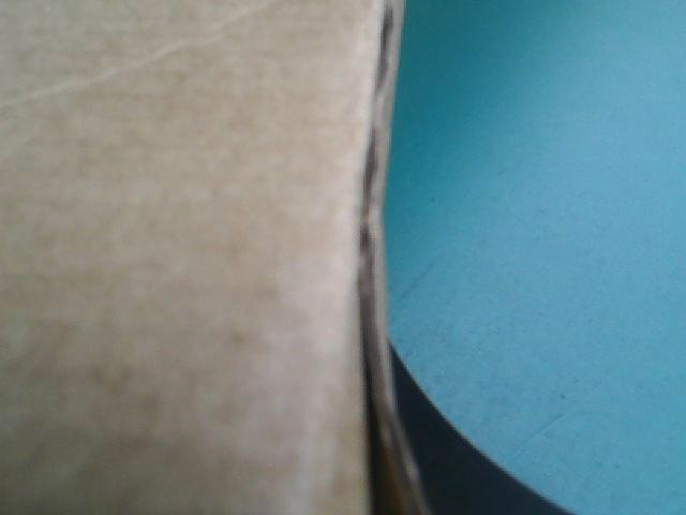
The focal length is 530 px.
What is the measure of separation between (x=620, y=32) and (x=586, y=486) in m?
0.279

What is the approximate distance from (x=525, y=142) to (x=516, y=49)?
7.7 cm

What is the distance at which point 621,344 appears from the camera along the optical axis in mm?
237

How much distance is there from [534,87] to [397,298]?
0.540ft

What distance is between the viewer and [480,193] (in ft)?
0.920

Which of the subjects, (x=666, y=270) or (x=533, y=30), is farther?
(x=533, y=30)

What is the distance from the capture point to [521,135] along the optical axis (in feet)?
0.988

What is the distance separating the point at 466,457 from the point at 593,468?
17.3cm

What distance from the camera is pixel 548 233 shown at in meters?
0.268

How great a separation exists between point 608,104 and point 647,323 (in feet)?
0.449

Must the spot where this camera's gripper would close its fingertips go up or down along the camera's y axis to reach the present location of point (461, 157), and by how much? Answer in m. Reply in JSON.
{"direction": "up", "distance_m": 0.074}

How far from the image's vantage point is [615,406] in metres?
0.224

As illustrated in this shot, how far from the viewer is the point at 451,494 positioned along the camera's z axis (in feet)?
0.208

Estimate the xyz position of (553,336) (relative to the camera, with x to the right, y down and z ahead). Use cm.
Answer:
(9.5, 4.7, 24.0)

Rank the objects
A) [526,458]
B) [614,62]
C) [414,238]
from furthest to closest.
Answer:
[614,62] > [414,238] > [526,458]

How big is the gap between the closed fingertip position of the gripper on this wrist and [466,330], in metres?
0.132

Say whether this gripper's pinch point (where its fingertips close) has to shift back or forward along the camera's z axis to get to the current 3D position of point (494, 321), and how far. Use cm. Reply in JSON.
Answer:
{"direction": "forward", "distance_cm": 12.1}

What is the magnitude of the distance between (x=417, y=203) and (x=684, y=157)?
5.90 inches

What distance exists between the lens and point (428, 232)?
0.269 m

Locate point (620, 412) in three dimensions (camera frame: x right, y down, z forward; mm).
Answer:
(116, 75, 222)

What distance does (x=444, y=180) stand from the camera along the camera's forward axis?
285 mm

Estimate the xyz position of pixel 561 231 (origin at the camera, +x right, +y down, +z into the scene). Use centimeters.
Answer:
(11.0, -0.1, 26.8)

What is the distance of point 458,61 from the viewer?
33.3 cm

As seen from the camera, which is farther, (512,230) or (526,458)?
(512,230)

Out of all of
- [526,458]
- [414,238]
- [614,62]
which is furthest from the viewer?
[614,62]

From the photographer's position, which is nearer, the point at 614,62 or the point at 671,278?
the point at 671,278

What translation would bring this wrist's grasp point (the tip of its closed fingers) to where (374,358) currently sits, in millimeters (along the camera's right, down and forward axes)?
(5, -7, -18)
